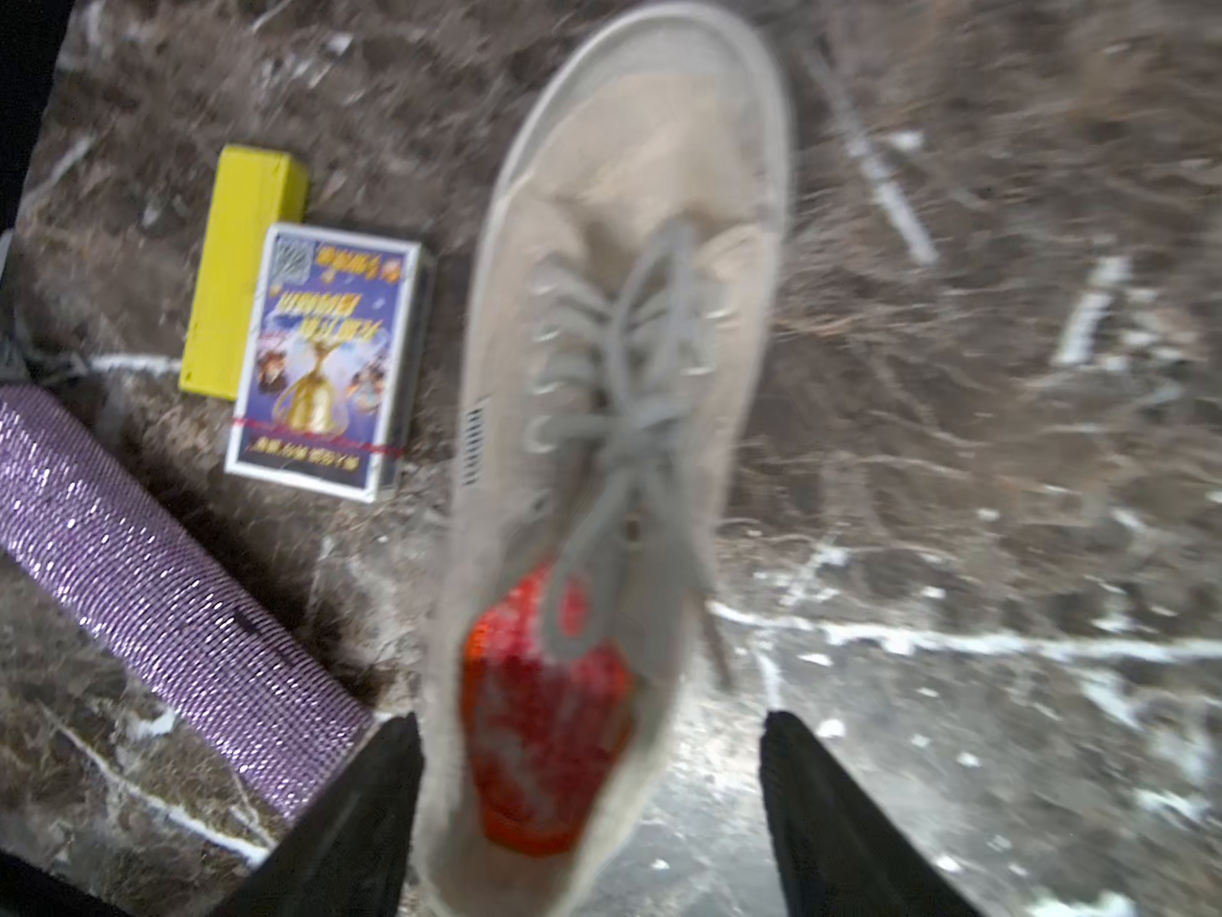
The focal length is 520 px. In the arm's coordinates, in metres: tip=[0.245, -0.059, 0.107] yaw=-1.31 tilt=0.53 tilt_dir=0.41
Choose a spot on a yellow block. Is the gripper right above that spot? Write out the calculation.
Yellow block: pixel (260, 196)
Spot straight below the gripper: (603, 606)
Error right in the image ≈ -0.129 m
Error up in the image ≈ 0.146 m
Image right, in the arm's axes = (cos(yaw), sin(yaw)) = (cos(-1.31), sin(-1.31)) = (0.258, -0.966)
Image up, in the arm's axes = (-sin(yaw), cos(yaw)) = (0.966, 0.258)
Move = error right · image right + error up · image up = -0.129 · (0.258, -0.966) + 0.146 · (0.966, 0.258) = (0.108, 0.162) m
Target = tip + move = (0.245, -0.059) + (0.108, 0.162) = (0.353, 0.103) m
Distance to move = √(0.108² + 0.162²) = 0.195 m
Lined up (within 0.02 m)? 0.195 ≥ 0.02, so no
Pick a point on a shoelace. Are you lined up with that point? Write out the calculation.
Shoelace: pixel (641, 332)
Spot straight below the gripper: (603, 606)
Error right in the image ≈ 0.013 m
Error up in the image ≈ 0.079 m
Image right, in the arm's axes = (cos(yaw), sin(yaw)) = (cos(-1.31), sin(-1.31)) = (0.258, -0.966)
Image up, in the arm's axes = (-sin(yaw), cos(yaw)) = (0.966, 0.258)
Move = error right · image right + error up · image up = 0.013 · (0.258, -0.966) + 0.079 · (0.966, 0.258) = (0.080, 0.008) m
Target = tip + move = (0.245, -0.059) + (0.080, 0.008) = (0.325, -0.051) m
Distance to move = √(0.080² + 0.008²) = 0.080 m
Lined up (within 0.02 m)? 0.080 ≥ 0.02, so no
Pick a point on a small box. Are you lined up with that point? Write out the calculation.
Small box: pixel (336, 335)
Spot straight below the gripper: (603, 606)
Error right in the image ≈ -0.094 m
Error up in the image ≈ 0.093 m
Image right, in the arm's axes = (cos(yaw), sin(yaw)) = (cos(-1.31), sin(-1.31)) = (0.258, -0.966)
Image up, in the arm's axes = (-sin(yaw), cos(yaw)) = (0.966, 0.258)
Move = error right · image right + error up · image up = -0.094 · (0.258, -0.966) + 0.093 · (0.966, 0.258) = (0.066, 0.115) m
Target = tip + move = (0.245, -0.059) + (0.066, 0.115) = (0.311, 0.056) m
Distance to move = √(0.066² + 0.115²) = 0.133 m
Lined up (within 0.02 m)? 0.133 ≥ 0.02, so no
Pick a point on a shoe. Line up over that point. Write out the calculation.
Shoe: pixel (636, 221)
Spot straight below the gripper: (603, 606)
Error right in the image ≈ 0.012 m
Error up in the image ≈ 0.112 m
Image right, in the arm's axes = (cos(yaw), sin(yaw)) = (cos(-1.31), sin(-1.31)) = (0.258, -0.966)
Image up, in the arm's axes = (-sin(yaw), cos(yaw)) = (0.966, 0.258)
Move = error right · image right + error up · image up = 0.012 · (0.258, -0.966) + 0.112 · (0.966, 0.258) = (0.111, 0.017) m
Target = tip + move = (0.245, -0.059) + (0.111, 0.017) = (0.356, -0.042) m
Distance to move = √(0.111² + 0.017²) = 0.112 m
Lined up before the move (within 0.02 m)? 0.112 ≥ 0.02, so no
